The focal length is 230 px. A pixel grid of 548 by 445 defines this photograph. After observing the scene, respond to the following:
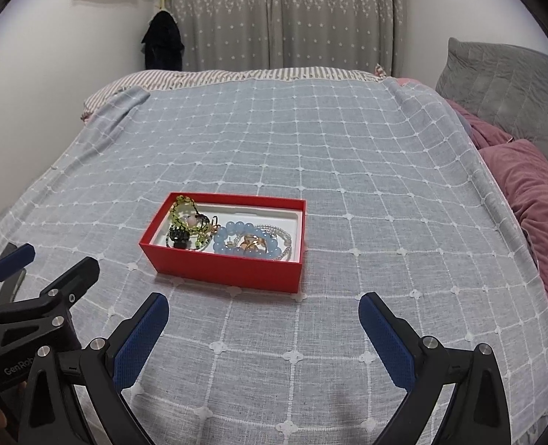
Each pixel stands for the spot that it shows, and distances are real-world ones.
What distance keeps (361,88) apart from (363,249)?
685mm

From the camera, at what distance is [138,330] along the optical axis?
67 mm

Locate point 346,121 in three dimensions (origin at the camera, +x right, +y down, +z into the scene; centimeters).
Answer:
(22.1, -30.8, 62.1)

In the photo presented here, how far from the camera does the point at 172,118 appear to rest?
2.439 ft

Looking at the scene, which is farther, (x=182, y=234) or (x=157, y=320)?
(x=182, y=234)

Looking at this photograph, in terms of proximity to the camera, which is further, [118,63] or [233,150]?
[118,63]

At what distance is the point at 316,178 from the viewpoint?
42.3 centimetres

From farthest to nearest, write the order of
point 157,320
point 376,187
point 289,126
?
1. point 289,126
2. point 376,187
3. point 157,320

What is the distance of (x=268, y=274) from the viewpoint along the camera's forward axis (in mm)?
221

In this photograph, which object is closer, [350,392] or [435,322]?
[350,392]

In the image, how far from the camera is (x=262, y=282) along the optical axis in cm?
23.4

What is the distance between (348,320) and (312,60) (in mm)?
2302

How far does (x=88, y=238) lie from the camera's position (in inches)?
11.75

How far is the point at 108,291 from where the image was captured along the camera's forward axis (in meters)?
0.228

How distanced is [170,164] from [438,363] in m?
0.552

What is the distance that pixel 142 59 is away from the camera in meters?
1.822

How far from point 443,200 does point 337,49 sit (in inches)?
80.17

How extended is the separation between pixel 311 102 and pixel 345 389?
764 mm

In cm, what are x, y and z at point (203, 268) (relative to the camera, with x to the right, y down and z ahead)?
(-7.5, 4.9, 23.2)

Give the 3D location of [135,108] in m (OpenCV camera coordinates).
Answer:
(-0.582, -0.492, 0.752)

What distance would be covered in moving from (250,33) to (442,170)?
2.301 meters

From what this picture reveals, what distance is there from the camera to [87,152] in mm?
575

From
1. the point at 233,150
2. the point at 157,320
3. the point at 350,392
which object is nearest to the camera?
the point at 157,320
